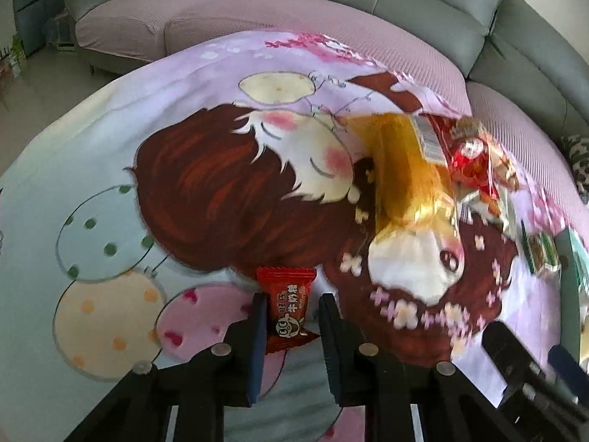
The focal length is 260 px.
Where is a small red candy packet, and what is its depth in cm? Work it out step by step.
Pixel: (289, 307)
Edge pixels: (285, 267), (295, 347)
Size in pixels = √((295 - 285)² + (347 - 267)²) = 81 px
True size ≈ 3.8 cm
Depth = focal length × true size / size in pixels = 260 × 3.8 / 81 = 12.2 cm
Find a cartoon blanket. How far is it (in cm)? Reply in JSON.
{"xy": [191, 198], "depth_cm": 13.5}
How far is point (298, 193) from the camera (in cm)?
15.7
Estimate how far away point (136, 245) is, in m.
0.115
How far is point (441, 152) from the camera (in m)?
0.145
